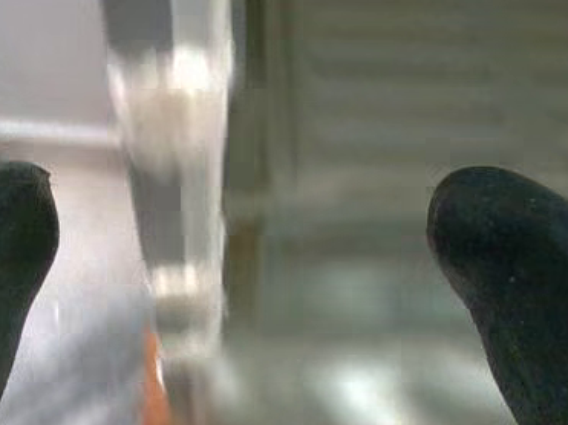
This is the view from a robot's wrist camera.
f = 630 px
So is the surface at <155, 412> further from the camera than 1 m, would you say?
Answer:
no
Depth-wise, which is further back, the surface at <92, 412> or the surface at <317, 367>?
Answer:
the surface at <92, 412>
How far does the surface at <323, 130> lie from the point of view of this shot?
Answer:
0.384 m
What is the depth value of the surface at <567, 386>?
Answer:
0.078 m
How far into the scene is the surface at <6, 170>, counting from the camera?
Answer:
0.087 m
